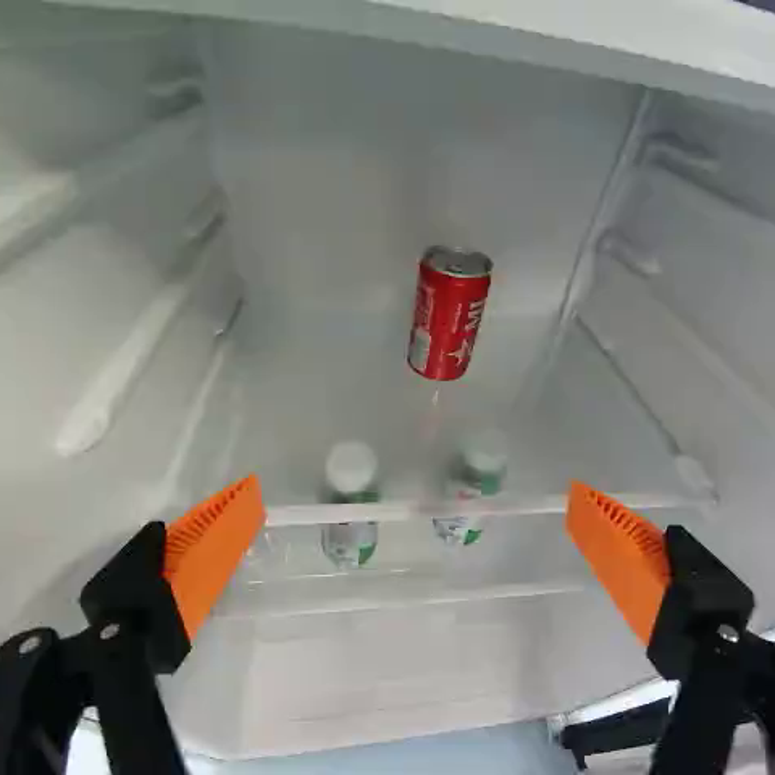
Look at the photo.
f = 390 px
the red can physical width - 5.3 cm
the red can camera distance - 28.9 cm
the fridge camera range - 24.5 cm
